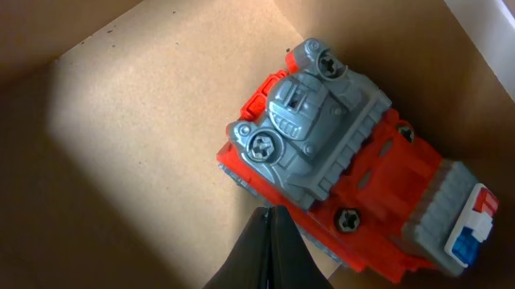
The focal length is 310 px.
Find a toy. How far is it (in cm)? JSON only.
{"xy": [324, 153], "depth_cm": 10.8}
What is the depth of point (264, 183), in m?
0.117
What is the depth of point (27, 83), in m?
0.141
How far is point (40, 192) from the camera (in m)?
0.140
